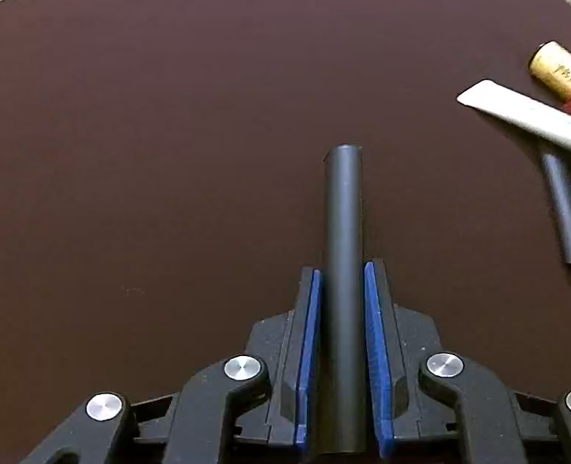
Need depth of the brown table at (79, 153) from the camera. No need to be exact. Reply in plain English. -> The distance between the camera and the brown table at (79, 153) comes out to 8 inches.
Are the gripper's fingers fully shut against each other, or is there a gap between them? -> There's a gap between them.
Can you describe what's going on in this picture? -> A two-fingered gripper with blue-lined fingertips reaches in from the bottom of the view, with a dark, slim rod between its fingers. Beneath it is a plain dark brown surface. At the right edge are a few more items, including a flat white piece, another dark rod and something yellowish and rounded.
